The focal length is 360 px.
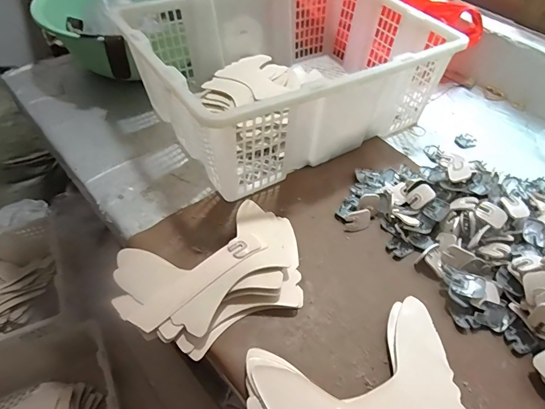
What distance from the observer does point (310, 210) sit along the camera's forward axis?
55.3cm

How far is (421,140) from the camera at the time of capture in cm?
67.8

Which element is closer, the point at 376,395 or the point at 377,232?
the point at 376,395

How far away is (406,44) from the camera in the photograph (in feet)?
2.257

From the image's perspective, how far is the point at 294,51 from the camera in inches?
32.54

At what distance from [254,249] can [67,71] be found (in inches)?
24.04

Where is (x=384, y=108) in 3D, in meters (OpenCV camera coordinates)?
(0.192, -0.162, 0.618)

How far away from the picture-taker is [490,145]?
66.3cm

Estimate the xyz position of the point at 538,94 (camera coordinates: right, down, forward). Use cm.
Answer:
(55.9, -23.0, 73.5)

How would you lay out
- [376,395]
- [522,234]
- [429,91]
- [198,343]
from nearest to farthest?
1. [376,395]
2. [198,343]
3. [522,234]
4. [429,91]

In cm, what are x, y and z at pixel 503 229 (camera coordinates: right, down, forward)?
(31.7, 3.4, 47.2)

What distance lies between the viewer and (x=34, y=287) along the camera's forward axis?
1085mm

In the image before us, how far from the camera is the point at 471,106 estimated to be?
0.767 metres

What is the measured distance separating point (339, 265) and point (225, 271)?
0.157 meters

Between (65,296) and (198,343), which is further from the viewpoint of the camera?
(65,296)

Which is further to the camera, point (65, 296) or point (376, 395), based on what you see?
point (65, 296)

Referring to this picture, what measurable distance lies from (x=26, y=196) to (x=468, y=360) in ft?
4.615

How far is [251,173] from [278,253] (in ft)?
0.437

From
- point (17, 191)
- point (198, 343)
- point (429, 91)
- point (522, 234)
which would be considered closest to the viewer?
point (198, 343)

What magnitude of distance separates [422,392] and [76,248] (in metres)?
1.067

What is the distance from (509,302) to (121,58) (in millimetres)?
710

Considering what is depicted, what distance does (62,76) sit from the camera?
78.6 cm

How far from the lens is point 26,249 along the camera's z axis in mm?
1149
